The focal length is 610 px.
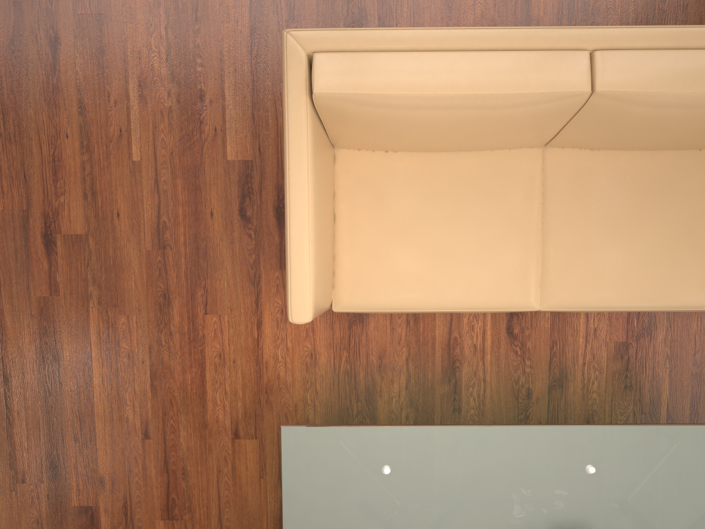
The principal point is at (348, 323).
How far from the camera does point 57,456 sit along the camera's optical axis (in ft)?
8.91

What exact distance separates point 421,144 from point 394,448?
1044mm

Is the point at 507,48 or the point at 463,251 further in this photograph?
the point at 463,251

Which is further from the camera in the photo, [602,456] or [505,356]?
[505,356]

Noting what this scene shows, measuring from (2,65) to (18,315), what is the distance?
1048 mm

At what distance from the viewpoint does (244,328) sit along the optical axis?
2647 mm

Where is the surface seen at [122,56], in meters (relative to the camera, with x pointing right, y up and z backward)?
(-0.94, 1.11, -2.52)

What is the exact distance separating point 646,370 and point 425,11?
5.88 ft

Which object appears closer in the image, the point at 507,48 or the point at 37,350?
the point at 507,48

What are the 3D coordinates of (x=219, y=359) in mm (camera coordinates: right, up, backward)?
(-565, -159, -2663)

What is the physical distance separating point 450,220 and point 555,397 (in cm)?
101

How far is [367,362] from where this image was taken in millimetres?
2659

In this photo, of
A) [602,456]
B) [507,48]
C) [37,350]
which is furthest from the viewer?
[37,350]

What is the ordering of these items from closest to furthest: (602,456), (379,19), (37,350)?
(602,456) → (379,19) → (37,350)

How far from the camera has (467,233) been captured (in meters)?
2.18

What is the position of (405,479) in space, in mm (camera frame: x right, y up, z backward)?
(200, -549, -2137)

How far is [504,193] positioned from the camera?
7.13 feet

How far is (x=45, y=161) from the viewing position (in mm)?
2572

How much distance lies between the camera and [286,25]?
2.50 metres

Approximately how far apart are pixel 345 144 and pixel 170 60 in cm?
96

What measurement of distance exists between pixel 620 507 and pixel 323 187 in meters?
1.52

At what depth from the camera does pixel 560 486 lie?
214cm

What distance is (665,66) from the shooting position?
1.72 m
